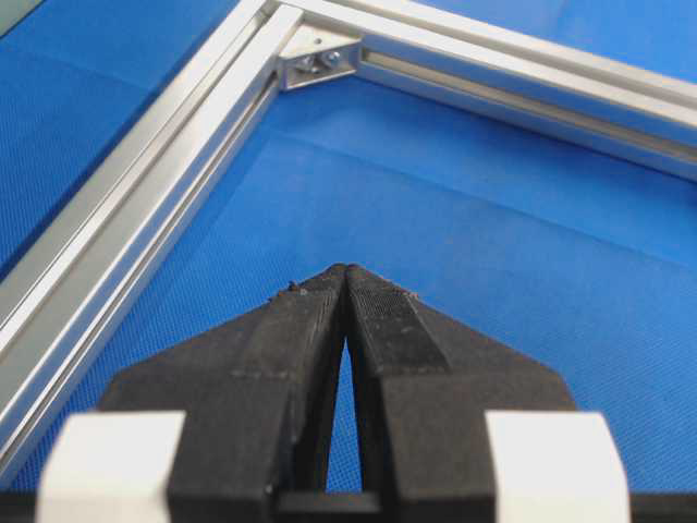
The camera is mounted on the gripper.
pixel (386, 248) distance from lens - 268 millimeters
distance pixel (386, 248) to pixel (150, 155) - 96 millimeters
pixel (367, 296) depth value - 119 millimeters
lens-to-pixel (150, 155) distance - 259 millimeters
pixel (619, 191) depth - 293 millimeters
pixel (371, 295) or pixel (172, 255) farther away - pixel (172, 255)
